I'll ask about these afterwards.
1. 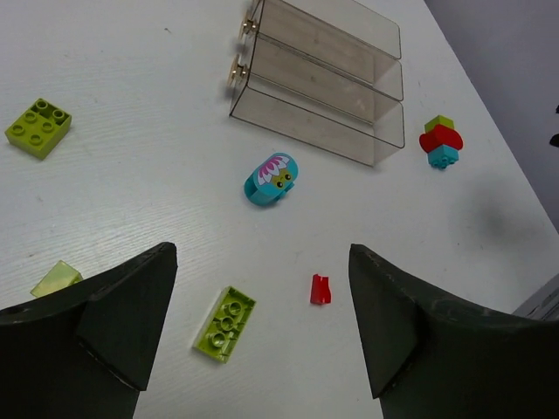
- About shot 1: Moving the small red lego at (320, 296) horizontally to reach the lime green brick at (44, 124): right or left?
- Left.
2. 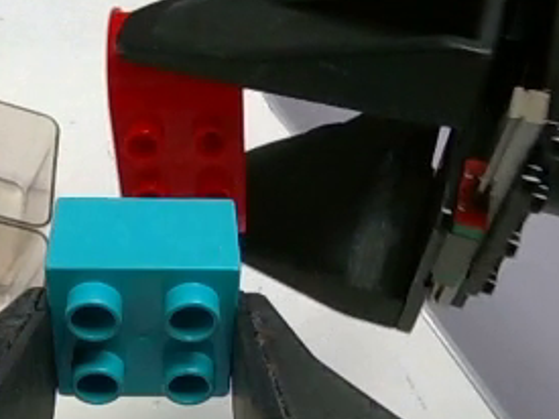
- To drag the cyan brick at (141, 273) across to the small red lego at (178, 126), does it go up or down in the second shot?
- Up.
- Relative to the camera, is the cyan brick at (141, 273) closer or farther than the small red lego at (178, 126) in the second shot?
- Closer.
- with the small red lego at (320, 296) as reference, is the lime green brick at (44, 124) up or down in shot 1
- Up.
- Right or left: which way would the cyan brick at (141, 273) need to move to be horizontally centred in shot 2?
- Right.
